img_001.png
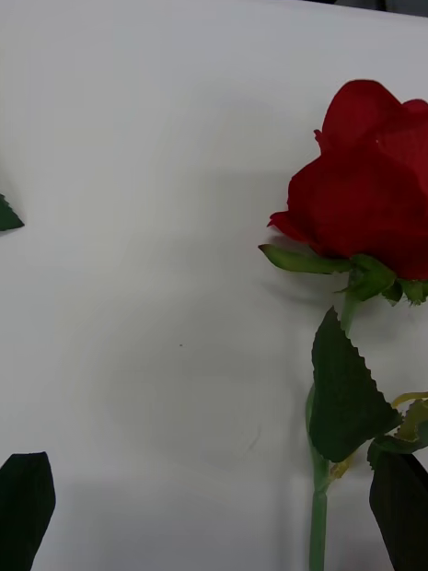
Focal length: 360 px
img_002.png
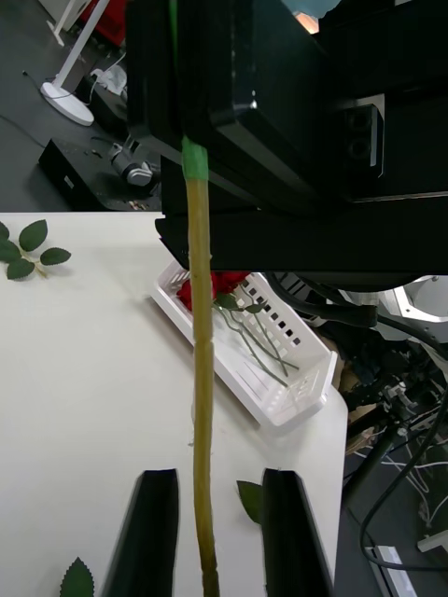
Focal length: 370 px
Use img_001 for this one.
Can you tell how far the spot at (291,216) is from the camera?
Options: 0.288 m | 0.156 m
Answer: 0.156 m
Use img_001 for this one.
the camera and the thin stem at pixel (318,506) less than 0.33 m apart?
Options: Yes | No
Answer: Yes
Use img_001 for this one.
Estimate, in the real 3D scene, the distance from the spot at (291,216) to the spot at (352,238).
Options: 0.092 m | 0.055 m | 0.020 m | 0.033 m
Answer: 0.033 m
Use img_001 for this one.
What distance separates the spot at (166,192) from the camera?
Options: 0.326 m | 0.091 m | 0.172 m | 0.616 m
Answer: 0.172 m
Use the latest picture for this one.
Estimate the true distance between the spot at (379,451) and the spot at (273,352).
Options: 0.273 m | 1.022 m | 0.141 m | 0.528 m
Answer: 0.528 m
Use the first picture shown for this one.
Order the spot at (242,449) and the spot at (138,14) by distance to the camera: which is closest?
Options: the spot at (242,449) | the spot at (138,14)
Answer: the spot at (242,449)
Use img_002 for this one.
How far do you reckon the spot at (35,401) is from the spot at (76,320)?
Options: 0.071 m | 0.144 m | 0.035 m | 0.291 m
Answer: 0.144 m
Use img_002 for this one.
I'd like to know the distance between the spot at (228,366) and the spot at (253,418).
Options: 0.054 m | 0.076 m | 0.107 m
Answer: 0.107 m
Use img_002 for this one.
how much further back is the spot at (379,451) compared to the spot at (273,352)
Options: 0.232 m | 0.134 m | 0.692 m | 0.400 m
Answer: 0.232 m
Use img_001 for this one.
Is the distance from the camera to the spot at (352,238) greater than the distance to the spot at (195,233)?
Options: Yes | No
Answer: No
